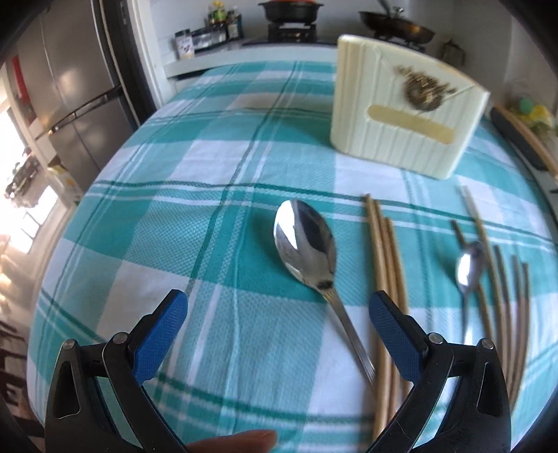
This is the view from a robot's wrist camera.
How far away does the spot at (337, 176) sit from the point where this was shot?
20.2 cm

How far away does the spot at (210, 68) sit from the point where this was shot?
50.8 cm

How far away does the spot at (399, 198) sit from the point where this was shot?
18.3 cm

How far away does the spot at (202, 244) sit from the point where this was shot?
16.6 cm

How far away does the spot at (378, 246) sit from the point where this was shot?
15.3 cm

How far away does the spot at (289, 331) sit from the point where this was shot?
12.7 cm

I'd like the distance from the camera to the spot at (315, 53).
44.8 cm

